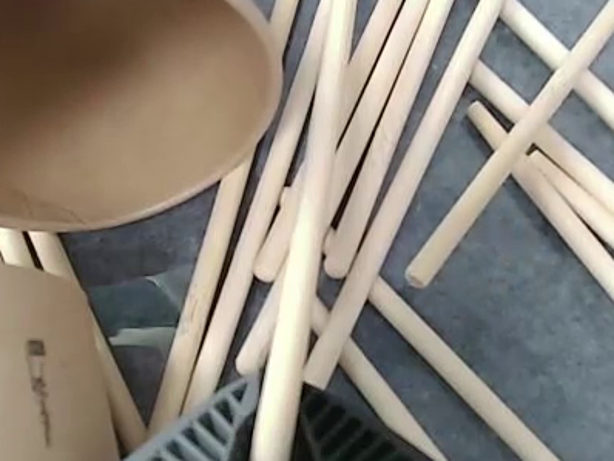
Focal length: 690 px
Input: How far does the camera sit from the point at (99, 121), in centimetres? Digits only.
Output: 17.1
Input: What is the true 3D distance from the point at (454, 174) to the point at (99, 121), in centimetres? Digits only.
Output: 8.7
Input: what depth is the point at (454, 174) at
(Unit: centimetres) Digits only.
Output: 17.0
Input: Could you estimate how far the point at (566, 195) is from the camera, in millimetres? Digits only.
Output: 163
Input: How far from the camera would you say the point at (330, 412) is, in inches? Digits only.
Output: 4.3
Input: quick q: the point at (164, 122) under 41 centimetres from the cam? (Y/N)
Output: Y
